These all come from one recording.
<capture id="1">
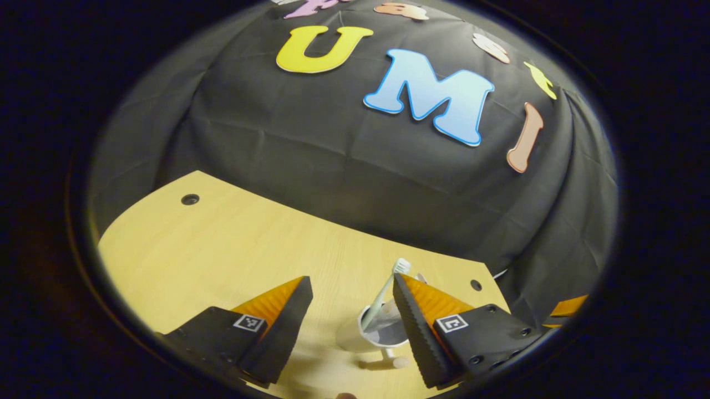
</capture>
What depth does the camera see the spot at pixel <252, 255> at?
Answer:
about 329 millimetres
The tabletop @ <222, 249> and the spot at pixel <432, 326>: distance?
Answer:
about 415 millimetres
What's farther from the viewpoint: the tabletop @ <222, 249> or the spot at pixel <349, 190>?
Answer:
the spot at pixel <349, 190>
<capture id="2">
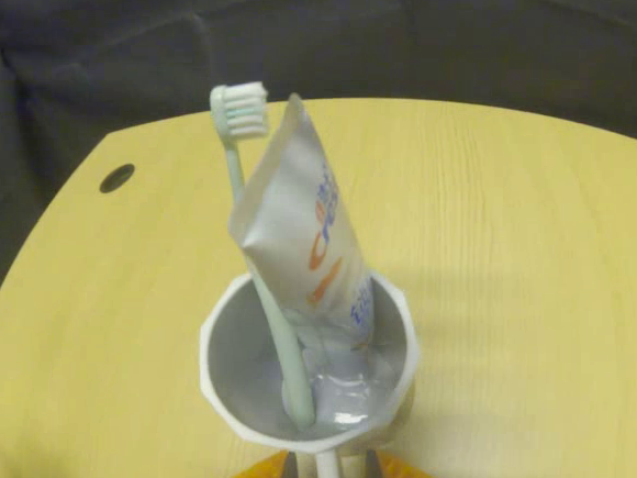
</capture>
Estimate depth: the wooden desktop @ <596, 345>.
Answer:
about 177 millimetres
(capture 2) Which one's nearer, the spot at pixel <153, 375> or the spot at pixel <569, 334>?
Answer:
the spot at pixel <569, 334>
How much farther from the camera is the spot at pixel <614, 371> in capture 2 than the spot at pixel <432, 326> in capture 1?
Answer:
97 millimetres
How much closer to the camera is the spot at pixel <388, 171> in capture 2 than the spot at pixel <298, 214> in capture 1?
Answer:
233 millimetres
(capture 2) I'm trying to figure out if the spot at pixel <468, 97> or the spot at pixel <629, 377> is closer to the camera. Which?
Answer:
the spot at pixel <629, 377>
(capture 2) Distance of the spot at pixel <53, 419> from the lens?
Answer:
about 203 millimetres
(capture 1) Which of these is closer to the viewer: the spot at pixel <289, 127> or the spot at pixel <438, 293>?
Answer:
the spot at pixel <438, 293>
